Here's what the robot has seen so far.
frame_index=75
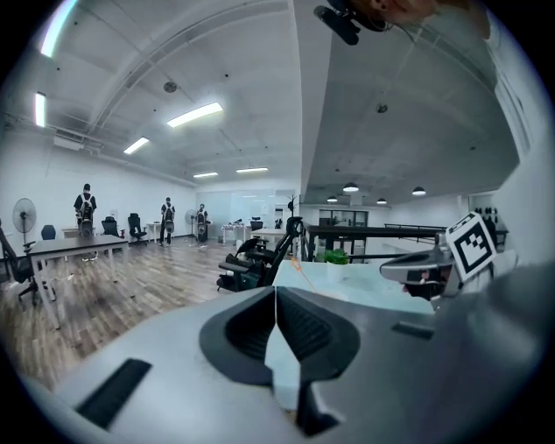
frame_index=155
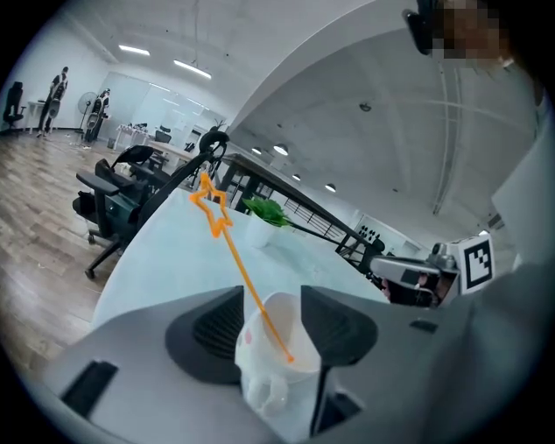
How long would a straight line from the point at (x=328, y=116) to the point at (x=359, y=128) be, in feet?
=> approx 2.9 ft
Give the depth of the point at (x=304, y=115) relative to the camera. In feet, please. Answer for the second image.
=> It's 10.5 ft away.
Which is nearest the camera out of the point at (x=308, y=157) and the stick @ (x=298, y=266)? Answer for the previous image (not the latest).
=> The stick @ (x=298, y=266) is in front.
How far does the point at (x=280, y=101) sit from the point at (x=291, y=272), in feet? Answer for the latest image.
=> approx 14.8 ft
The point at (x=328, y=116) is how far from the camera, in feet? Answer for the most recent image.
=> Its depth is about 9.1 ft.
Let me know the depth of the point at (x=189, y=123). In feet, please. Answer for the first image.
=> Maybe 8.7 ft.
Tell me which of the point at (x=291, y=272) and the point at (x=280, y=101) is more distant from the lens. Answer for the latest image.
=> My answer is the point at (x=280, y=101).
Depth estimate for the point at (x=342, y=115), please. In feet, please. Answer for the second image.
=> Depth: 8.1 ft.
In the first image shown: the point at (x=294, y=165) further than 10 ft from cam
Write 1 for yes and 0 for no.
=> 1
